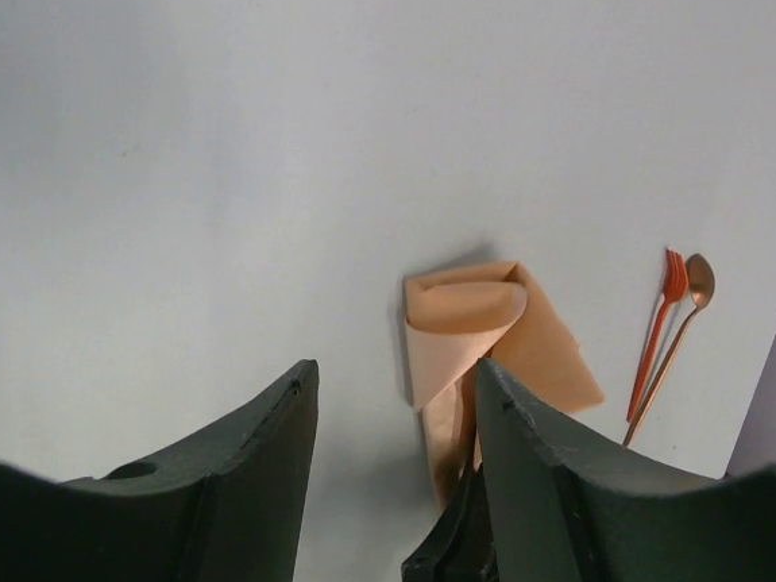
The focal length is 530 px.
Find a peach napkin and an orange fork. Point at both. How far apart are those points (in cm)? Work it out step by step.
Peach napkin: pixel (467, 313), depth ≈ 29.1 cm
Orange fork: pixel (676, 273), depth ≈ 45.9 cm
Gap in the image plane ≈ 21.1 cm
Depth gap = 45.9 − 29.1 = 16.8 cm
Total distance = √(gap in the image plane² + depth gap²) = √(21.1² + 16.8²) = 27.0 cm
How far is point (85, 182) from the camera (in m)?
0.20
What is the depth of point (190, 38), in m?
0.20
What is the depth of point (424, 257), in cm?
30.1
